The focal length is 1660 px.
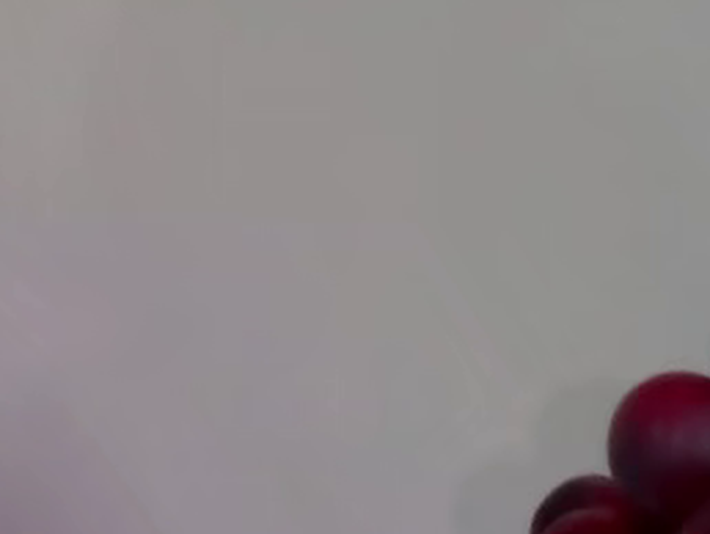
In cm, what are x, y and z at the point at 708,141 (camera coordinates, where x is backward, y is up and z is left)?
(-29.4, 2.2, -6.3)

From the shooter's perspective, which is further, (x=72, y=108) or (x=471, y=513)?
(x=72, y=108)

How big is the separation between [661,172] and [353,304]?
0.06 meters

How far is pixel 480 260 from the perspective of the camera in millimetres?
291

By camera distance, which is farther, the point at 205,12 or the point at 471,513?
the point at 205,12

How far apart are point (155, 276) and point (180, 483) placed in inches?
1.61

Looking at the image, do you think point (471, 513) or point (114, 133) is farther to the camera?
point (114, 133)

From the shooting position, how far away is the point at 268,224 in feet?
0.99

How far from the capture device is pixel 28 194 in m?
0.32

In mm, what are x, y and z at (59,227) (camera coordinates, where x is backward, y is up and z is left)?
(-310, 7, 54)

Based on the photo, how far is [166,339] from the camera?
0.29 meters

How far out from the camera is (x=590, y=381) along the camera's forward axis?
0.28 metres

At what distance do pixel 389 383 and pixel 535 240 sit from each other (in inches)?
1.44

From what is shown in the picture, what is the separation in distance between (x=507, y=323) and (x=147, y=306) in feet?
0.21

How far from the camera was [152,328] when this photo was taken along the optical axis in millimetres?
296

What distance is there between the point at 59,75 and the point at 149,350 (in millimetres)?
64

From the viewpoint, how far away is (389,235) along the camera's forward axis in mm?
297

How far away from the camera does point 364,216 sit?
0.983 ft

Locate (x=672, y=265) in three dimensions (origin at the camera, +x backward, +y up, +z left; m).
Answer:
(-0.284, 0.000, -0.054)

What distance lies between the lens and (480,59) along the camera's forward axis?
311 millimetres

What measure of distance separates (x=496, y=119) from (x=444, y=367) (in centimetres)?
5.0
